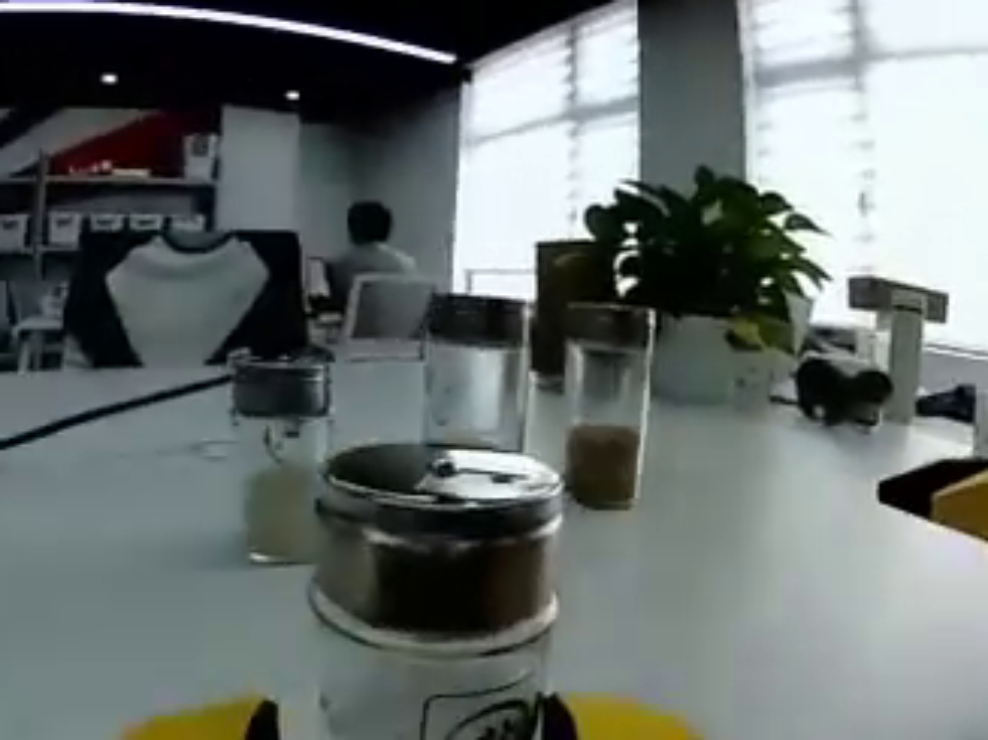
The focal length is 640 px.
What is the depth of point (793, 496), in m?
0.428
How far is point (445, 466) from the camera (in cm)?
11.7
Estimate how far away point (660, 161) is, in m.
2.729
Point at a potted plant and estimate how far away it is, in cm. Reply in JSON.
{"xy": [714, 258], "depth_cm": 86.6}
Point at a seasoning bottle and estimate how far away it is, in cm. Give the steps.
Pixel: (608, 357)
Edges: (569, 407), (645, 407)
Size in the image = 645 − 569 = 76 px
Actual size ≈ 4.7 cm
Depth = focal length × actual size ÷ size in the image = 640 × 4.7 ÷ 76 = 39.6 cm
